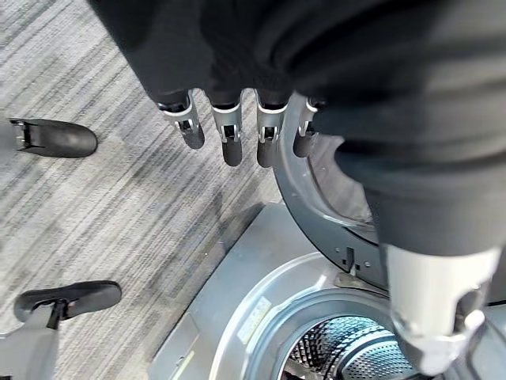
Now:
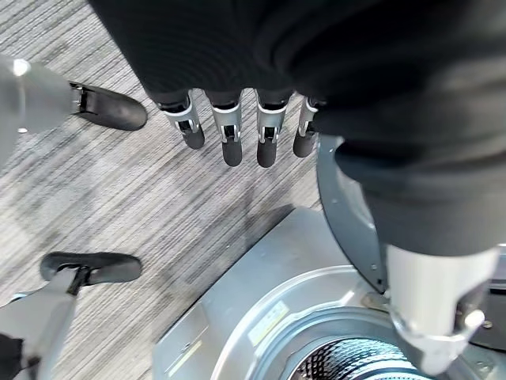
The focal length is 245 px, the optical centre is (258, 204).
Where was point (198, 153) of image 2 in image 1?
[158, 168]
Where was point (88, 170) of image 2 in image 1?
[45, 204]
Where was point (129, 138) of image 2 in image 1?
[82, 165]
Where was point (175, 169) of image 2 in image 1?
[137, 187]
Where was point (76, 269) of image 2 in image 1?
[52, 304]
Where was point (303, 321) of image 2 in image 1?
[286, 311]
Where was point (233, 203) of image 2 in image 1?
[203, 210]
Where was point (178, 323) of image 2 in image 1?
[169, 338]
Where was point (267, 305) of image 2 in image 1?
[251, 302]
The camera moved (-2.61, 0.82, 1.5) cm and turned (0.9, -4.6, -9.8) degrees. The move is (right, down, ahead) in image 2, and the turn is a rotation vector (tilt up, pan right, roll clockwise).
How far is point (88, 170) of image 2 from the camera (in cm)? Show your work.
In image 1: (45, 204)
Lens distortion: small
With the camera's turn undone = (45, 204) rotated by (-0.9, 4.6, 9.8) degrees = (80, 175)
Shift in x = 80 − 88 = -8 px, too small to triangulate
Estimated depth ≈ 48.7 cm
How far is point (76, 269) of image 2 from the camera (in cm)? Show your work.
In image 1: (52, 304)
Lens distortion: small
With the camera's turn undone = (52, 304) rotated by (-0.9, 4.6, 9.8) degrees = (69, 269)
Shift in x = 69 − 76 = -7 px, too small to triangulate
Estimated depth ≈ 47.2 cm
